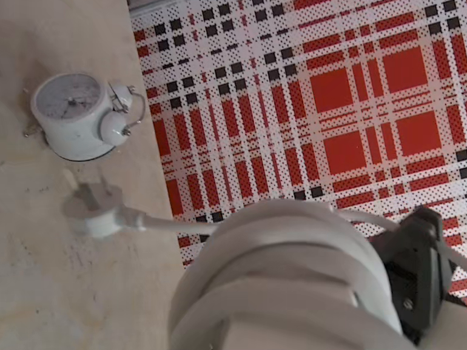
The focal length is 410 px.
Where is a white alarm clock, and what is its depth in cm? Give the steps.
Location: (78, 107)
Endpoints: (44, 132), (133, 88)
Size in the image = √((133 - 44)² + (132 - 88)²) = 99 px
Real size ≈ 10.2 cm
Depth = focal length · real size / size in the image = 410 · 10.2 / 99 = 42.2 cm
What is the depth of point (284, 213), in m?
0.12
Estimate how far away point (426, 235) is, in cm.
26.1
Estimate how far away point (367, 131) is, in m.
0.78
